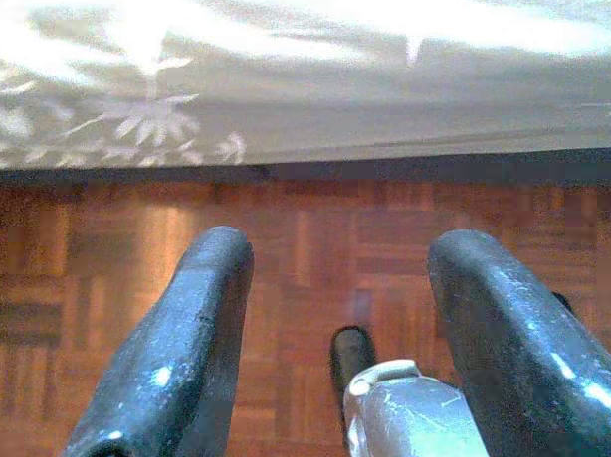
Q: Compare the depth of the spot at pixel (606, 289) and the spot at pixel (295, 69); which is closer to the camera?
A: spot at pixel (295, 69)
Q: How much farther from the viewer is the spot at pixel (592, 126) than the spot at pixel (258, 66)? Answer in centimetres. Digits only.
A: 5
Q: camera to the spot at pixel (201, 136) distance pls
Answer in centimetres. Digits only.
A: 37
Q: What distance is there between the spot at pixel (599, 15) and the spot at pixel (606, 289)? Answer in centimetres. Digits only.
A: 54
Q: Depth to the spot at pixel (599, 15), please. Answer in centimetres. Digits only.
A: 24
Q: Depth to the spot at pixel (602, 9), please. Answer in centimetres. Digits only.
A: 24
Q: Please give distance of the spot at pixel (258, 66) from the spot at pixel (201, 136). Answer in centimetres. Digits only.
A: 11
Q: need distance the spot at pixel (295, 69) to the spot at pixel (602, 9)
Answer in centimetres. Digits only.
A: 19
